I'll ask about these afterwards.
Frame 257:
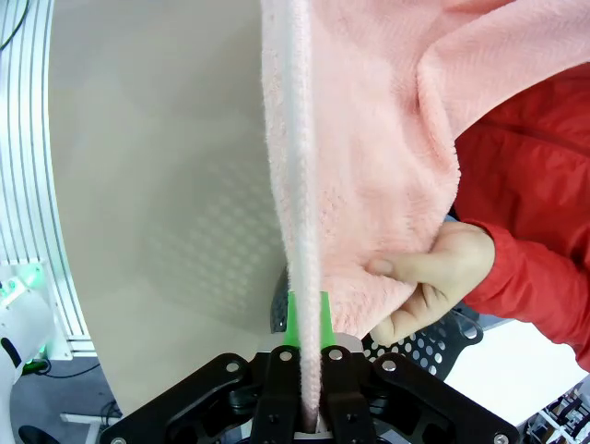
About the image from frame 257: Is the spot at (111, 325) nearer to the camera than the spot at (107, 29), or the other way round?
the spot at (107, 29)
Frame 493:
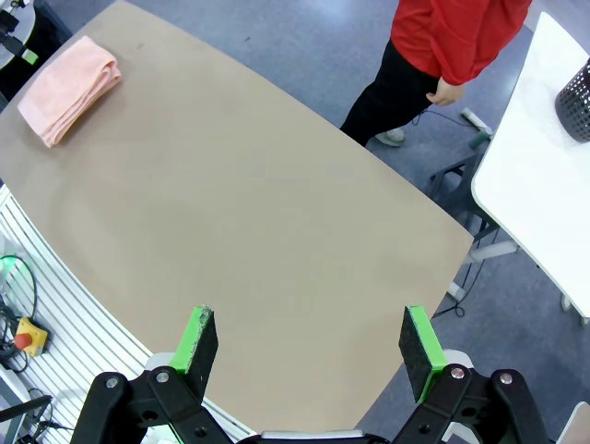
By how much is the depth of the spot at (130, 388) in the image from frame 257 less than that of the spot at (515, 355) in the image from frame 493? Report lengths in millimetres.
1023 mm
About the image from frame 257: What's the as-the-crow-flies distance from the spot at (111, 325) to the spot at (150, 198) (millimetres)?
about 229 mm
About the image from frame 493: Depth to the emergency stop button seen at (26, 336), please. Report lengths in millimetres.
about 596 mm
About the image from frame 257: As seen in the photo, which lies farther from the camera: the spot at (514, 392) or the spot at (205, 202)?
the spot at (514, 392)
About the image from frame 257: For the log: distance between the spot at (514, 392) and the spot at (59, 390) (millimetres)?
about 2218 mm
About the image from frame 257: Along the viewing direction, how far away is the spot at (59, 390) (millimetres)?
about 1429 mm
